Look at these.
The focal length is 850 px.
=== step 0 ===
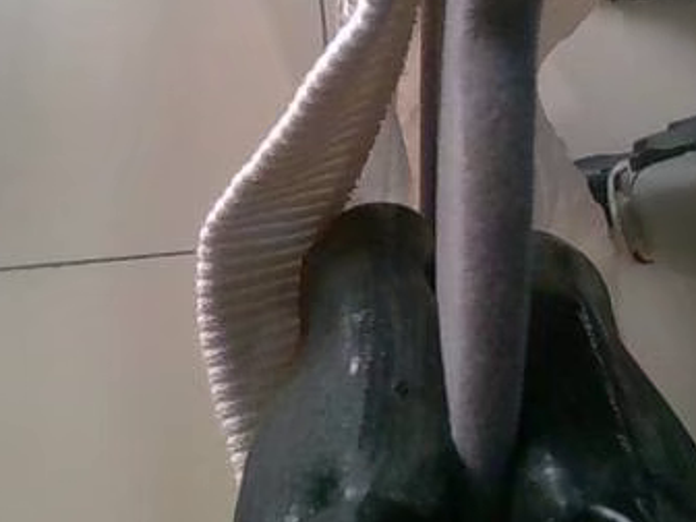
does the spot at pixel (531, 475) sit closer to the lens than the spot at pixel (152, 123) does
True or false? true
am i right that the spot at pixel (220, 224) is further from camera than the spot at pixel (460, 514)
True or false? true
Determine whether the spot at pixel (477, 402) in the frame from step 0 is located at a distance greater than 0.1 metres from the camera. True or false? false
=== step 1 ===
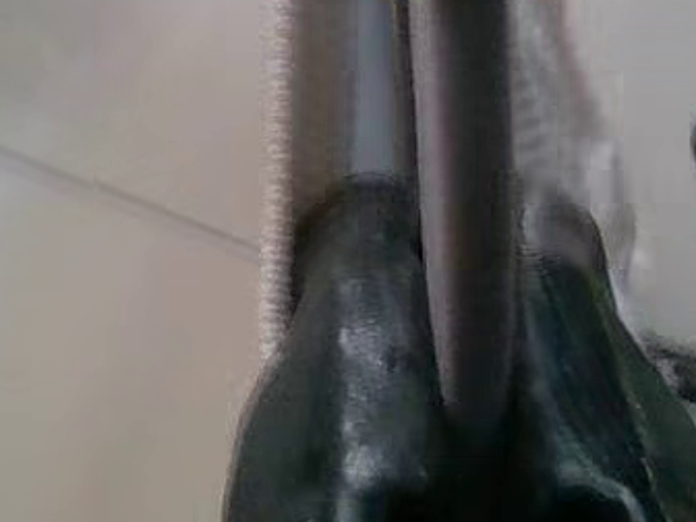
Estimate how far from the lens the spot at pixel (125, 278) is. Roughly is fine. 0.88 metres
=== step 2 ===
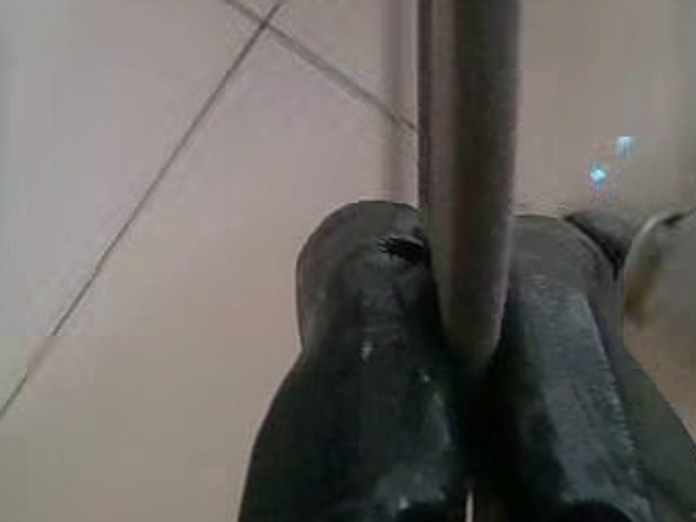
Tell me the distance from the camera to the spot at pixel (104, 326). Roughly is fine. 0.75 metres
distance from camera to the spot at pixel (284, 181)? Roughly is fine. 0.70 metres
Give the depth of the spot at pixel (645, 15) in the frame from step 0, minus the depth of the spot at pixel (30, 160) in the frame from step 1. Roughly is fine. -0.15 metres
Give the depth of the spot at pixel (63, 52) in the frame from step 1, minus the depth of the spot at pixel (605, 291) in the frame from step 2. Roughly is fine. 0.82 metres
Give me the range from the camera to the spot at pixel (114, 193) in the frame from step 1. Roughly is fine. 0.89 metres
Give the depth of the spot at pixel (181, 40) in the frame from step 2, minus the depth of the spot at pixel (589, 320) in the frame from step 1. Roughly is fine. 0.64 metres
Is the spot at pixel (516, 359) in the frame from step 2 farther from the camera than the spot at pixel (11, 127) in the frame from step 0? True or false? false
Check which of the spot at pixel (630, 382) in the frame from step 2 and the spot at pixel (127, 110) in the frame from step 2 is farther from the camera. the spot at pixel (127, 110) in the frame from step 2
